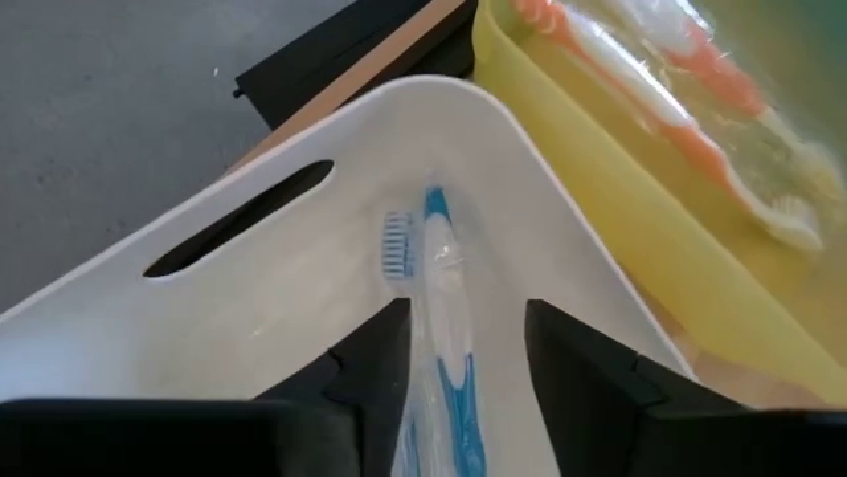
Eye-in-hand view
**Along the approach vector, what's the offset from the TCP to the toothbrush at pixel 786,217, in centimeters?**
7.5 centimeters

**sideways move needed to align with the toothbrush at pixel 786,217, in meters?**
right: 0.140 meters

